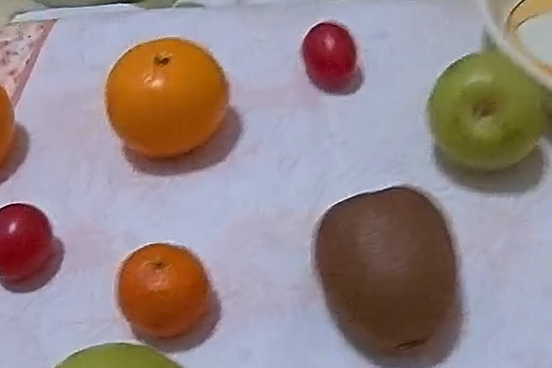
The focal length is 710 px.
<question>Hooking the brown kiwi and towing it rightward across the picture would take it which way, away from the centre or toward the centre?</question>
<answer>away from the centre</answer>
<question>In normalised coordinates running from -1 at the right edge to +1 at the left edge, is the brown kiwi's horizontal coordinate negative or positive?</question>
<answer>negative</answer>
